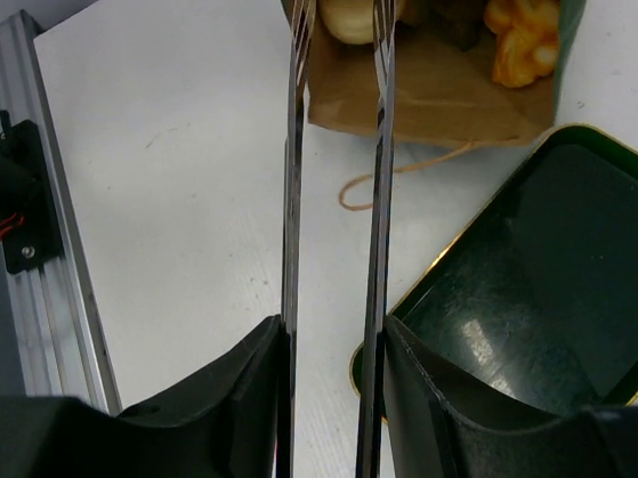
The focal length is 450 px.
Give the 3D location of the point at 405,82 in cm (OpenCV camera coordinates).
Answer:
(7.4, -13.4, 38.5)

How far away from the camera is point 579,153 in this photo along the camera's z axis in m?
0.403

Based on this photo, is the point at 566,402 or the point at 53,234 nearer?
the point at 566,402

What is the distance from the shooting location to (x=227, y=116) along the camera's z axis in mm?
521

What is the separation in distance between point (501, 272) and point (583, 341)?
0.086 m

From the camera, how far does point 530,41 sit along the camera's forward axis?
0.335 meters

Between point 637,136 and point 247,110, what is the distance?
39.4 centimetres

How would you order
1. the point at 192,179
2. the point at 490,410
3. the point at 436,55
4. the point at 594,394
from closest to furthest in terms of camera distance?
the point at 490,410 < the point at 594,394 < the point at 436,55 < the point at 192,179

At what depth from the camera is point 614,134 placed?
1.319 ft

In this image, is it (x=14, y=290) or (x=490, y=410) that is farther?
(x=14, y=290)

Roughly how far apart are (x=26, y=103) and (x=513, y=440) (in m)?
0.720

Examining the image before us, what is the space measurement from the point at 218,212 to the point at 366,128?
0.200 meters

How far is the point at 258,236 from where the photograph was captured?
46.7 cm

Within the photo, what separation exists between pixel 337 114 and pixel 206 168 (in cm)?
19.6

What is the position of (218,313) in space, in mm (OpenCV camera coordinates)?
(-101, 75, 455)

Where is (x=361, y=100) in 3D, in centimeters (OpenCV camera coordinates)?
(3.6, -11.7, 38.1)

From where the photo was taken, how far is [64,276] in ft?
1.673

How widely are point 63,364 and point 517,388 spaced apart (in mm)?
453

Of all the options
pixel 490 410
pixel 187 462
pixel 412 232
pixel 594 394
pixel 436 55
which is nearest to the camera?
pixel 187 462

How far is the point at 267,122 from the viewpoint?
0.505 metres

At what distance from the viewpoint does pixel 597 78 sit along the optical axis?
0.421 metres

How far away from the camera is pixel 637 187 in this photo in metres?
0.381
